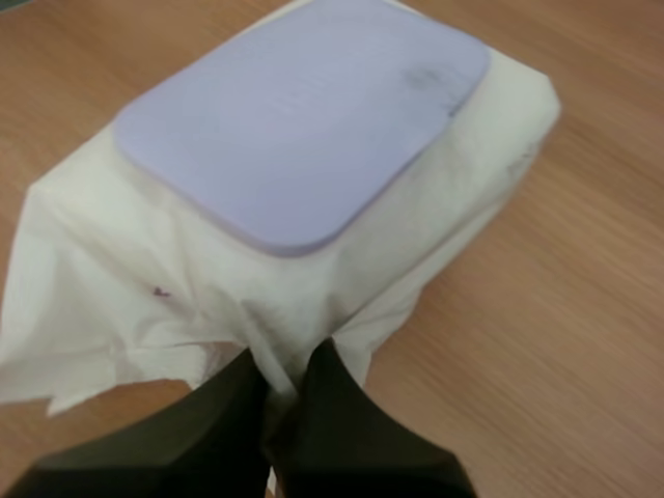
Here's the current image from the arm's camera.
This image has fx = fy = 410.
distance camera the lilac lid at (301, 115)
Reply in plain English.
Estimated at 11.3 cm.
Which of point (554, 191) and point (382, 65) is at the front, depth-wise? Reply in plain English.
Point (382, 65), I think.
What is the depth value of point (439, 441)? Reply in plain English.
Somewhere near 15.2 cm.
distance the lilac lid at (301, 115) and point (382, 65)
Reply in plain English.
3.6 cm or so.
